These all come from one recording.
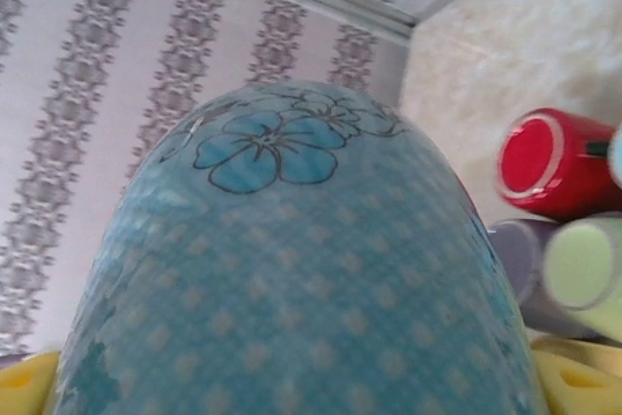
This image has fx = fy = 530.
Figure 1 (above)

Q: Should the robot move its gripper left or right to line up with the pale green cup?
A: right
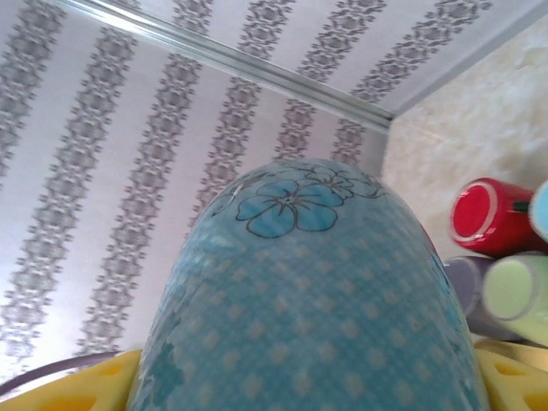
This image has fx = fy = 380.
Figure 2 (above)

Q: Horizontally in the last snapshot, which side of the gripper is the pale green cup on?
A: right
